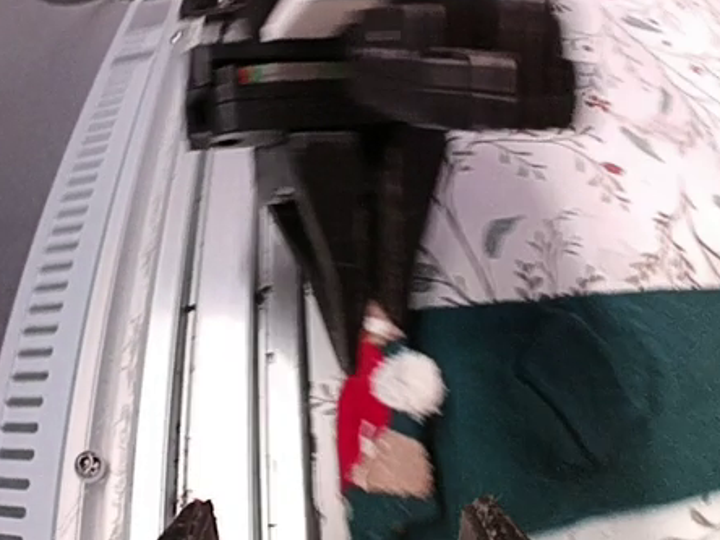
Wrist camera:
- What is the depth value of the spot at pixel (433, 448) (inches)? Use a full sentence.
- The spot at pixel (433, 448) has a depth from the camera of 6.8in.
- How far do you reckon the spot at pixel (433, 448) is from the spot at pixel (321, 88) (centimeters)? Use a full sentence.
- The distance from the spot at pixel (433, 448) to the spot at pixel (321, 88) is 11.6cm.
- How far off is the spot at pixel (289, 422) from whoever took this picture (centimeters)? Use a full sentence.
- The camera is separated from the spot at pixel (289, 422) by 18.3cm.
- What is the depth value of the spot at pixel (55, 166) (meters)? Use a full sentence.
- Relative to the camera, the spot at pixel (55, 166) sits at a depth of 0.263m.
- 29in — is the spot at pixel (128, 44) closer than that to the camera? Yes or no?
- yes
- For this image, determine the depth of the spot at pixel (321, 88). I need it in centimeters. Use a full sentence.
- Seen from the camera, the spot at pixel (321, 88) lies at a depth of 14.7cm.
